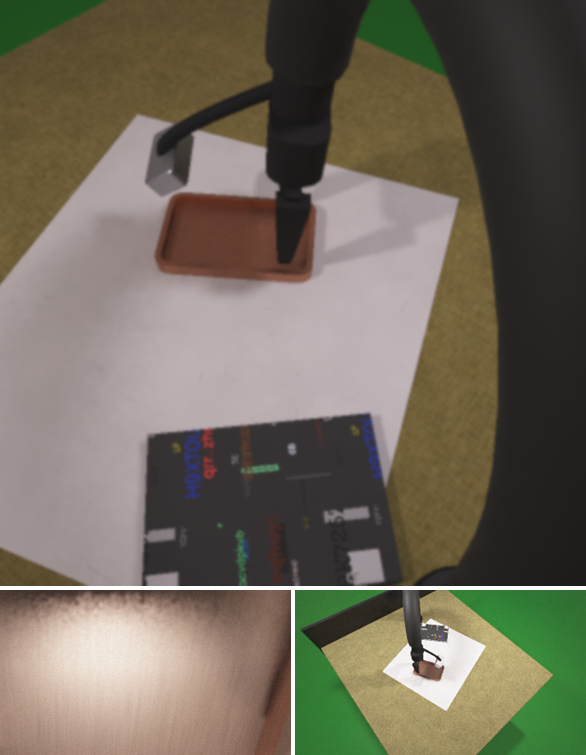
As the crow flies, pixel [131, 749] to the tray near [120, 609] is five centimetres.
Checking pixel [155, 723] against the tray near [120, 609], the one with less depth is the tray near [120, 609].
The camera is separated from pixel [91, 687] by fourteen centimetres.
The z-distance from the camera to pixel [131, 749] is sixteen centimetres.
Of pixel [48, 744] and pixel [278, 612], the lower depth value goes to pixel [278, 612].
